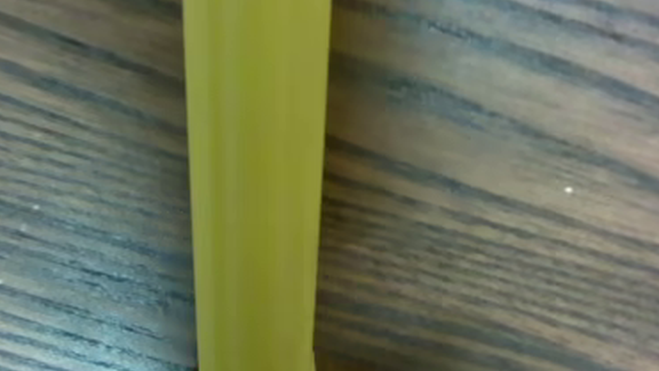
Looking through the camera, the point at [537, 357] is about 10 cm away.
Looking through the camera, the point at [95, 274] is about 9 cm away.
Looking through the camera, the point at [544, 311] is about 9 cm away.
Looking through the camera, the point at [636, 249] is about 9 cm away.
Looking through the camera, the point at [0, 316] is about 9 cm away.
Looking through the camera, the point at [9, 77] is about 8 cm away.
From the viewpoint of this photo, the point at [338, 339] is 9 cm away.
